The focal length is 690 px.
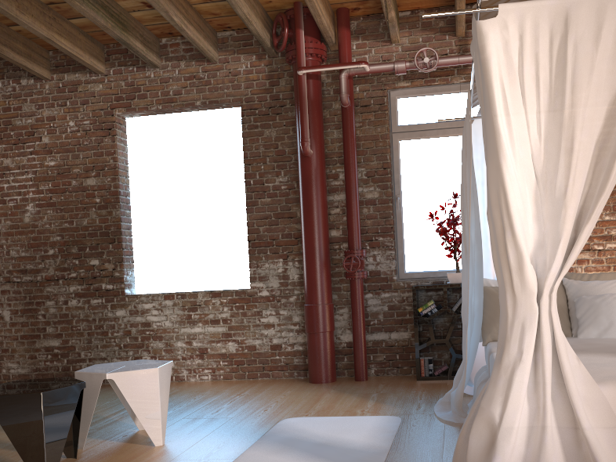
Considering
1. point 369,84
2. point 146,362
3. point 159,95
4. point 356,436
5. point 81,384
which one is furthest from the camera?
point 159,95

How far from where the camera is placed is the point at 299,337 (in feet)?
21.6

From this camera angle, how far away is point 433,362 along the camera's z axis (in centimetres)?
607

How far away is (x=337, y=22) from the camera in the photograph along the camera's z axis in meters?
6.39

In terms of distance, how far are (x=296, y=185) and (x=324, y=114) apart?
716mm

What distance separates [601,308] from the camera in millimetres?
4375

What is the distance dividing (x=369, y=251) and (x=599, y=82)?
12.6 feet

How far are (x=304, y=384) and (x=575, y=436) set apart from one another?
146 inches

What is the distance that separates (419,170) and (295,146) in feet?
3.93

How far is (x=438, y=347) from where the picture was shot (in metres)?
6.29

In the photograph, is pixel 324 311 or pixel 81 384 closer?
pixel 81 384

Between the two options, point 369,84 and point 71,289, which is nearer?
point 369,84

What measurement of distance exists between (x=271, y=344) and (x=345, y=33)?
2.97m

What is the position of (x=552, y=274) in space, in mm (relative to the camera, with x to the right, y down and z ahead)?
(1002, 177, 2768)

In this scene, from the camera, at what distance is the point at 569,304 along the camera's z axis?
15.2 ft

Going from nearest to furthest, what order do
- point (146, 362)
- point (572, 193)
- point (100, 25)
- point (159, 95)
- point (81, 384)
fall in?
point (572, 193)
point (81, 384)
point (146, 362)
point (100, 25)
point (159, 95)

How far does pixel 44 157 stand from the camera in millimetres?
7210

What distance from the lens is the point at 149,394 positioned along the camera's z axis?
14.1 ft

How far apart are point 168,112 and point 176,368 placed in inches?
101

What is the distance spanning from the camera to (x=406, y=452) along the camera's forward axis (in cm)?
375

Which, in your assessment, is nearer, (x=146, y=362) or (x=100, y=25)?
(x=146, y=362)

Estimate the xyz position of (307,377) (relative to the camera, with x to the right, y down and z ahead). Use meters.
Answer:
(0.00, 1.40, 6.54)

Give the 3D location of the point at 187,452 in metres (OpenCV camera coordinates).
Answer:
(-0.71, 1.32, 4.08)
